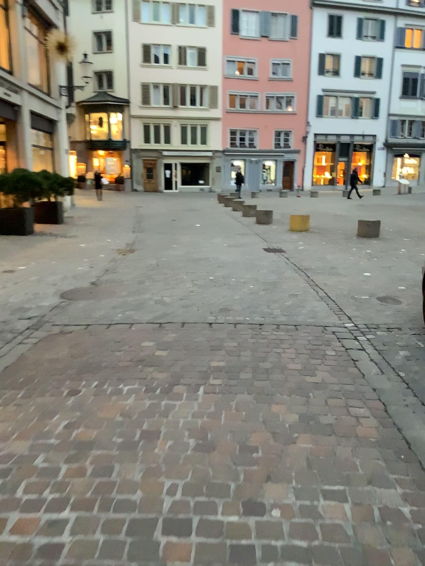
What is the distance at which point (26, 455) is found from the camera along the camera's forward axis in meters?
2.31

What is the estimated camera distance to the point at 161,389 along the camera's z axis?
9.94 feet

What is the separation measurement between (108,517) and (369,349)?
2.60 metres

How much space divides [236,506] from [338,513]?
1.35 ft

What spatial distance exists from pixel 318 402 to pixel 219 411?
0.62 m

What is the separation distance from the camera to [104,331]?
13.9ft

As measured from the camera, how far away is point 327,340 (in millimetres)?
3990

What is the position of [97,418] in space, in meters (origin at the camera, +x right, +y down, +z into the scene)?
(-0.65, 0.80, 2.67)

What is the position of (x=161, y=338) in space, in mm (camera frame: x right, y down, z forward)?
(-429, 528, 4023)

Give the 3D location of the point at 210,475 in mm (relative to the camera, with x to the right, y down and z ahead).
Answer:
(-6, 898, 2119)

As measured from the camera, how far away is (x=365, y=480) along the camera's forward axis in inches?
83.3

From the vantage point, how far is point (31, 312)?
4.81 m

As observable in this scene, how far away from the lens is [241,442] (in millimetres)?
2402

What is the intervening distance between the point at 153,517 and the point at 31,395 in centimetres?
151

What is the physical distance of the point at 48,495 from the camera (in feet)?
6.55

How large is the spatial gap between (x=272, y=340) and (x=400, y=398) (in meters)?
1.24

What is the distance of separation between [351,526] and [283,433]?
71 centimetres

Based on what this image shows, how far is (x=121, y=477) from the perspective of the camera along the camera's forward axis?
2105 mm
